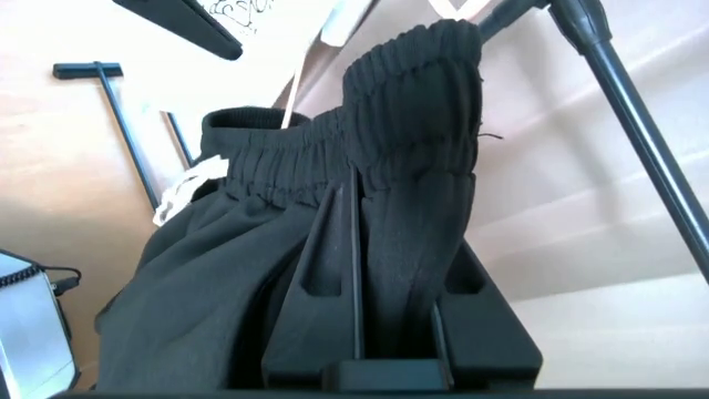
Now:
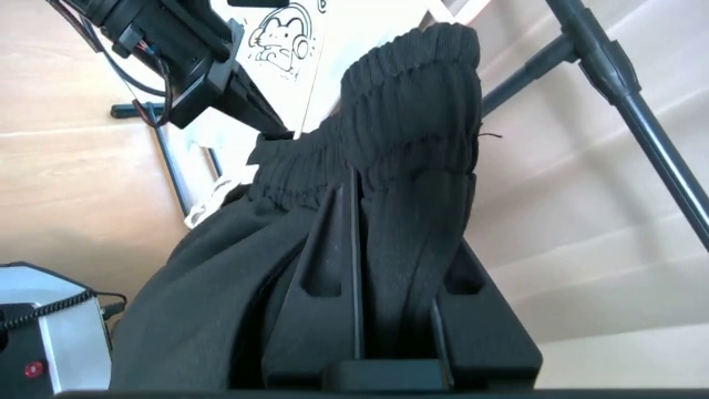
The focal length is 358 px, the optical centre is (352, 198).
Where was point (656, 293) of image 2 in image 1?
[614, 252]
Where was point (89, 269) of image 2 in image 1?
[36, 243]
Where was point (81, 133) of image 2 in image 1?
[18, 95]
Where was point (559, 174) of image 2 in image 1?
[527, 135]
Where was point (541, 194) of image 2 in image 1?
[508, 156]
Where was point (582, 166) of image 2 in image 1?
[549, 127]
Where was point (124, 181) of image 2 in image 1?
[74, 149]
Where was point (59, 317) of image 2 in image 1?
[3, 294]
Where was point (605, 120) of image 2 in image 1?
[573, 77]
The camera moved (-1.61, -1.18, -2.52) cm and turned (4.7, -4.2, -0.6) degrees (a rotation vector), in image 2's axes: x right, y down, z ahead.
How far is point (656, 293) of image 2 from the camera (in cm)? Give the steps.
Match in image 1: (614, 252)
Lens distortion: small
Corrected for the turn = (614, 252) rotated by (-4.7, 4.2, 0.6) degrees = (661, 290)
Shift in x = 661 − 656 = 5 px, too small to triangulate
Depth ≈ 52.8 cm
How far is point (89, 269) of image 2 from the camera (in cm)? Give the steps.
Match in image 1: (36, 243)
Lens distortion: too large to triangulate
Depth ≈ 103.5 cm
